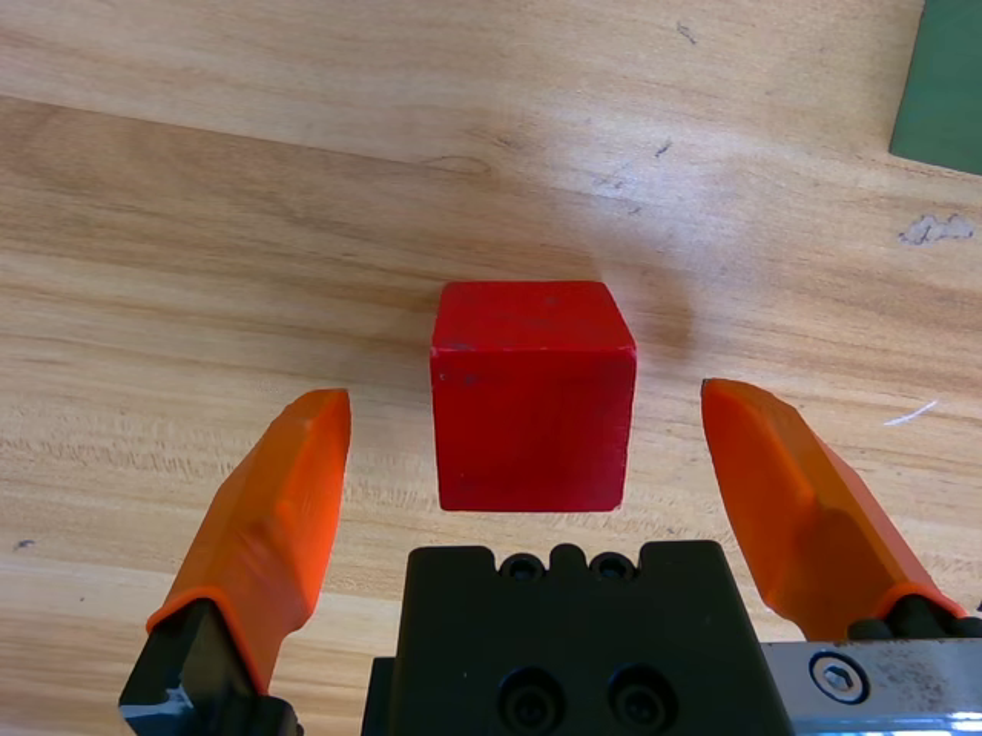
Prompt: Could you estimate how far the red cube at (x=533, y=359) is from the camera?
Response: Approximately 11.4 centimetres.

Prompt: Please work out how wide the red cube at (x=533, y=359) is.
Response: Approximately 3.9 centimetres.

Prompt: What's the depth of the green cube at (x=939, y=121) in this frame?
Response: Approximately 12.9 centimetres.

